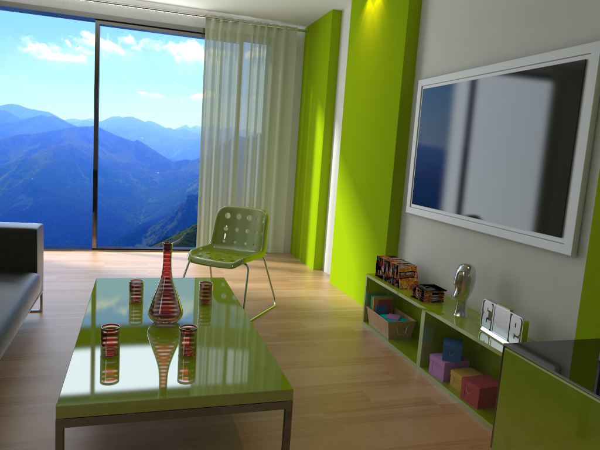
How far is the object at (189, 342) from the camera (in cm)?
217.8
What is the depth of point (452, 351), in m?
2.88
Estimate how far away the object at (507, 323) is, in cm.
253.7
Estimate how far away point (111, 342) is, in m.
2.08
